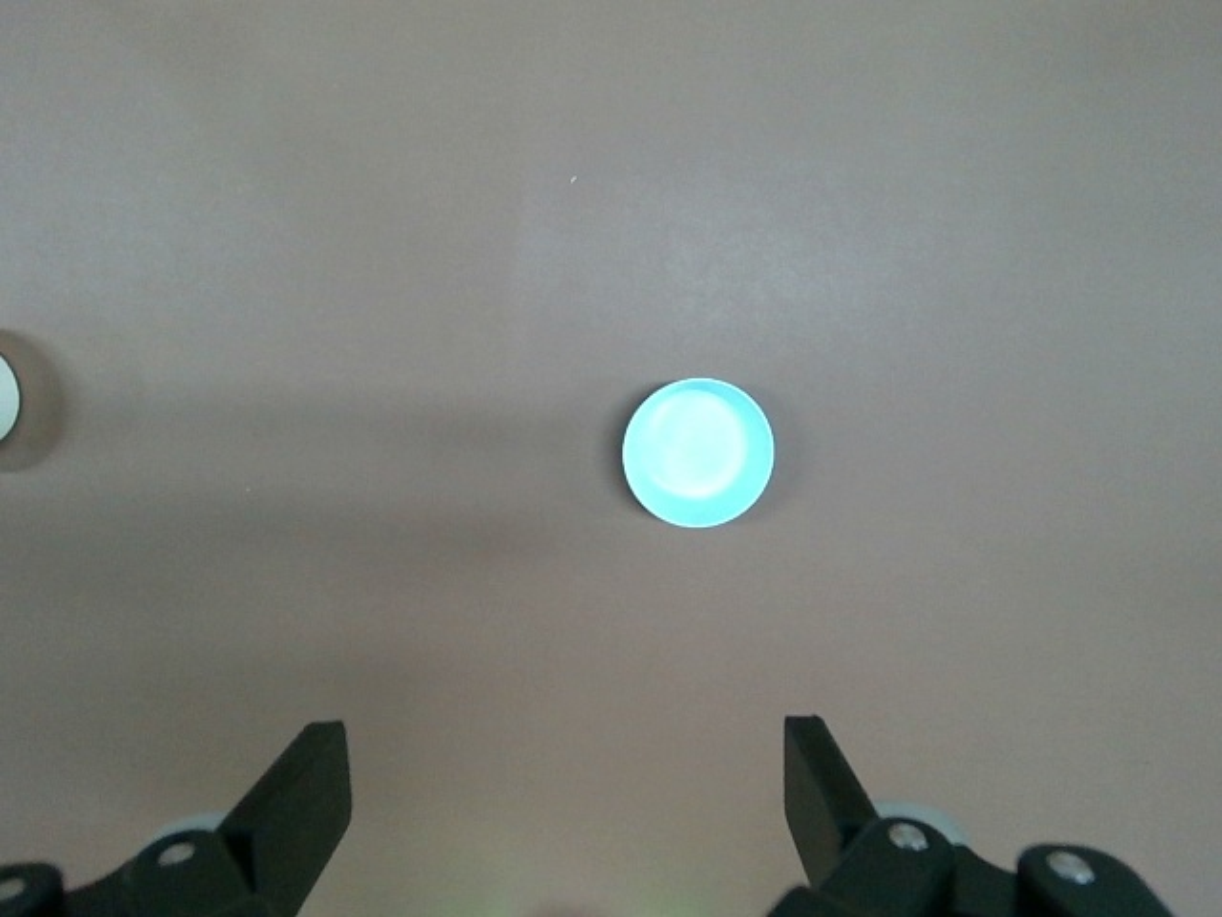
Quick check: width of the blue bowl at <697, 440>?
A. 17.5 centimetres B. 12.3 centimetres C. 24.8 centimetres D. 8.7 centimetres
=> B
